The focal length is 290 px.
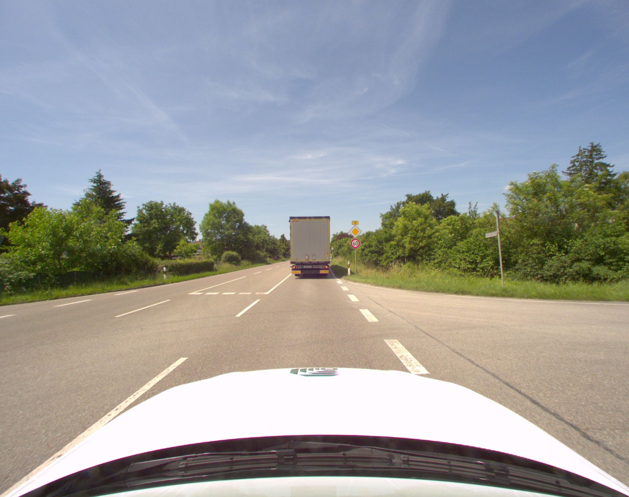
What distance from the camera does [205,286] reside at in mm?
14930

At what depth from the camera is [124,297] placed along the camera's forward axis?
11636 mm

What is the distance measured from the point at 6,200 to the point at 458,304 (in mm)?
46257

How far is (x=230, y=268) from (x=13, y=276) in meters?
23.9

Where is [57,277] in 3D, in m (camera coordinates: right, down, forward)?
(-12.93, 1.46, 14.48)

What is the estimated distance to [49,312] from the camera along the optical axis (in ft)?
28.4

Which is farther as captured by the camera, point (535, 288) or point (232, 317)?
point (535, 288)

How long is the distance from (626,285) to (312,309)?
33.4 feet

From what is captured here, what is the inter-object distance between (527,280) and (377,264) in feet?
51.5

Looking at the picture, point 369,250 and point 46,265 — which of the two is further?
point 369,250

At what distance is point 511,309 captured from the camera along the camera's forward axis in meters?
7.70

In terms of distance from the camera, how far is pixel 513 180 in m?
15.0

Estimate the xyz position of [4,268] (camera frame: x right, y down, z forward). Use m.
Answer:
(-14.73, 0.95, 13.66)

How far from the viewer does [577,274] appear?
1228 centimetres

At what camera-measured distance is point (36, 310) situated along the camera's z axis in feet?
30.9

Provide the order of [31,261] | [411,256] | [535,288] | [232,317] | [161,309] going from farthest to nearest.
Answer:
[411,256] > [31,261] > [535,288] > [161,309] > [232,317]

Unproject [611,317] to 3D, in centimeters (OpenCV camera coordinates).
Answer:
(636, 148, 637)

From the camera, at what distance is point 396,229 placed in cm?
2225

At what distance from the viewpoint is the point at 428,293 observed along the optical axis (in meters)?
11.1

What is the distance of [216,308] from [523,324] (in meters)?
7.65

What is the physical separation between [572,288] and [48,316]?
15584mm

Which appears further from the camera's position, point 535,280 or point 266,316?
point 535,280

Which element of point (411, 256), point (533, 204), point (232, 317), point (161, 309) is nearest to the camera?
point (232, 317)
